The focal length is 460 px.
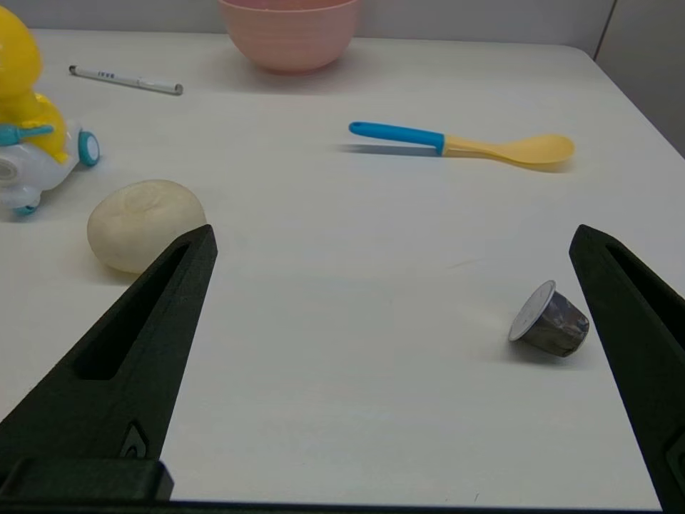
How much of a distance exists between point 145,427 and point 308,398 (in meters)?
0.17

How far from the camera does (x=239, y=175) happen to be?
0.39m

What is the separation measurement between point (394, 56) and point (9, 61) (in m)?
0.41

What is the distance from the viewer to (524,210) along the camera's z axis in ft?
1.18

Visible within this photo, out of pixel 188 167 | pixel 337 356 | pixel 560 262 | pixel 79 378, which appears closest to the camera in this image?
pixel 79 378

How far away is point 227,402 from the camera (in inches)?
9.79

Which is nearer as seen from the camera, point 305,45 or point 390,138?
point 390,138

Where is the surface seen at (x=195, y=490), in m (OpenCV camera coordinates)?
(-0.070, 0.111, 0.219)

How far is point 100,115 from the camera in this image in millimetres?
471

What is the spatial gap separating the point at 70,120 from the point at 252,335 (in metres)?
0.34

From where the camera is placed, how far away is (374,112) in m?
0.47

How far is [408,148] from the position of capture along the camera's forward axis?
42.3 cm

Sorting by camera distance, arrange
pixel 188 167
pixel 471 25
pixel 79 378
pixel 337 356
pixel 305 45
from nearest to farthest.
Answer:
pixel 79 378 < pixel 337 356 < pixel 188 167 < pixel 305 45 < pixel 471 25

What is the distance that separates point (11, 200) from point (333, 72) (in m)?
0.35

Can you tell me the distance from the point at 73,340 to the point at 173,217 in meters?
0.09

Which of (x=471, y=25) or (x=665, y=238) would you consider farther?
(x=471, y=25)

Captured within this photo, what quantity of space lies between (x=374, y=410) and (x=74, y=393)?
0.616 feet

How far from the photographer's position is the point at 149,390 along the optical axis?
8.8 cm

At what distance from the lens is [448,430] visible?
0.775ft

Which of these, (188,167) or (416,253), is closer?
(416,253)

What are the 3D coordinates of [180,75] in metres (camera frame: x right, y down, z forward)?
(-0.189, -0.213, 0.541)

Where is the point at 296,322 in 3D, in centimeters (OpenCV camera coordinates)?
(-2.8, 4.0, 28.4)

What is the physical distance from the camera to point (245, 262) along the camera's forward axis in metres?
0.32
